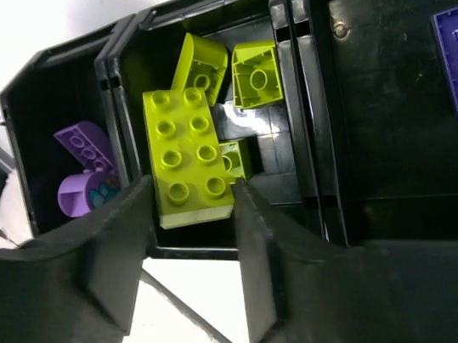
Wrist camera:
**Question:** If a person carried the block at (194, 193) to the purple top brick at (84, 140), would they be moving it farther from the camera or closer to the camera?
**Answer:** farther

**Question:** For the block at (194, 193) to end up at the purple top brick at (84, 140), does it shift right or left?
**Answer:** left

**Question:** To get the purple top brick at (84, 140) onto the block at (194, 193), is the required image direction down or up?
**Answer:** down

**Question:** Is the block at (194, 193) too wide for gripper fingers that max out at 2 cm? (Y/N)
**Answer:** Y

